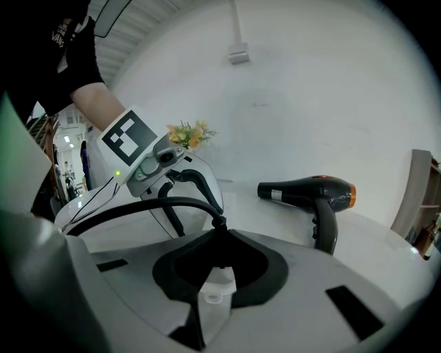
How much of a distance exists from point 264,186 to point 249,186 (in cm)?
14.4

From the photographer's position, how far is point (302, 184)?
0.693 ft

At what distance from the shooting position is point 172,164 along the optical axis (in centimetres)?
14.9

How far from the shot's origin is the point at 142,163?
128mm

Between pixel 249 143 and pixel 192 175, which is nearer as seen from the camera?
pixel 192 175

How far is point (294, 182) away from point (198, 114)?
1.618 ft

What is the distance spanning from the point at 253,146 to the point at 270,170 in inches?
4.74

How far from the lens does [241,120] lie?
39.8 cm

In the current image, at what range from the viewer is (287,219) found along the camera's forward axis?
0.655ft

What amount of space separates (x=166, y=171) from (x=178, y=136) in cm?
21.1

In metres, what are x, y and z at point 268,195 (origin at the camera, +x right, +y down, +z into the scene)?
(0.129, 0.057, 0.274)

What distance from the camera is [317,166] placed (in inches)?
12.53

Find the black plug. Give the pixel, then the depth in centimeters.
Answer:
(220, 228), 9.9 centimeters

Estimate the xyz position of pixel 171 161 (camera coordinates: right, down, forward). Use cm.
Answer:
(-7.5, -2.0, 14.4)

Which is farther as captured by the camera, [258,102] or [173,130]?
[258,102]

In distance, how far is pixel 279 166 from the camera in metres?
0.38

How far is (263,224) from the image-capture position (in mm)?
193

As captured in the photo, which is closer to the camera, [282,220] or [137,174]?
[137,174]
